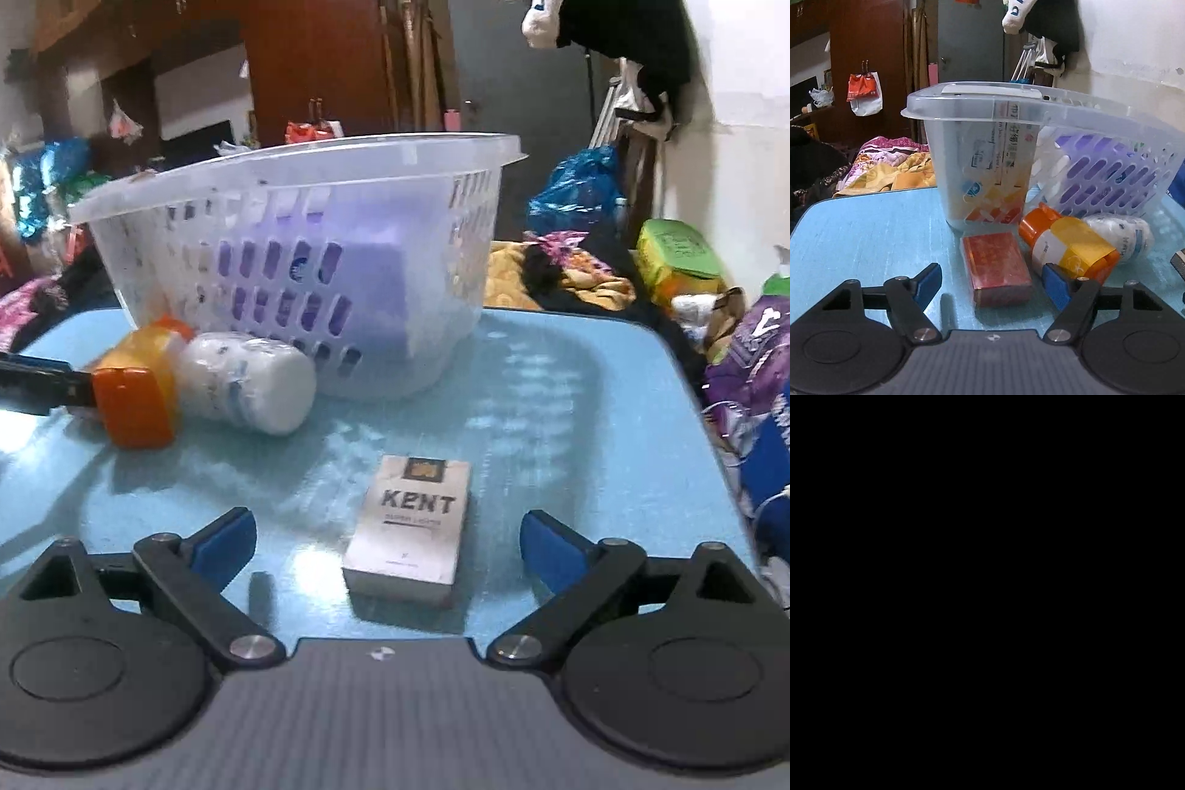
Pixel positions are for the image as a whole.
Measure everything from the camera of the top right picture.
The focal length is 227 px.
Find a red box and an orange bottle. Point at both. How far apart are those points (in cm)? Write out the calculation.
Red box: pixel (996, 267), depth ≈ 15.2 cm
Orange bottle: pixel (1067, 242), depth ≈ 14.9 cm
Gap in the image plane ≈ 5.2 cm
Depth gap = 15.2 - 14.9 = 0.3 cm
Distance = √(gap in the image plane² + depth gap²) = √(5.2² + 0.3²) = 5.2 cm
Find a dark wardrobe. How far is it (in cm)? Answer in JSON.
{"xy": [863, 46], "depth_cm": 141.7}
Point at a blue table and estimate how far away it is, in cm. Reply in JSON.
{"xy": [870, 228], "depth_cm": 21.8}
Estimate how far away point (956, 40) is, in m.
1.868
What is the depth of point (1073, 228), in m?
0.162
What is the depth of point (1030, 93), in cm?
13.9
